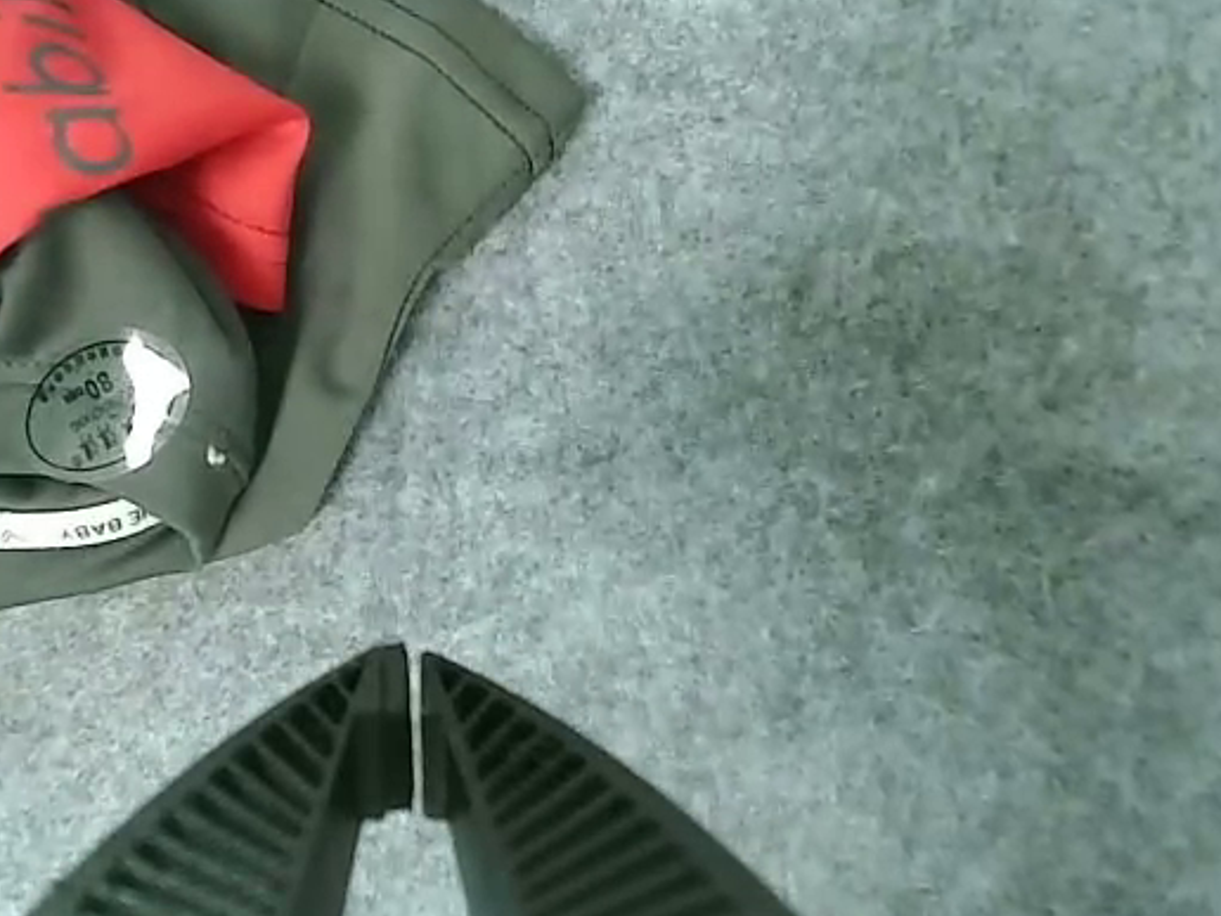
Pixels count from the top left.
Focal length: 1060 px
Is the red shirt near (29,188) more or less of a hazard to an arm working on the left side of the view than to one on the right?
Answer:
more
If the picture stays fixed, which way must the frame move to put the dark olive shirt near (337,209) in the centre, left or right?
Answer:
left
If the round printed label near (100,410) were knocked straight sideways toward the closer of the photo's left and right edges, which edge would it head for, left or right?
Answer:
left
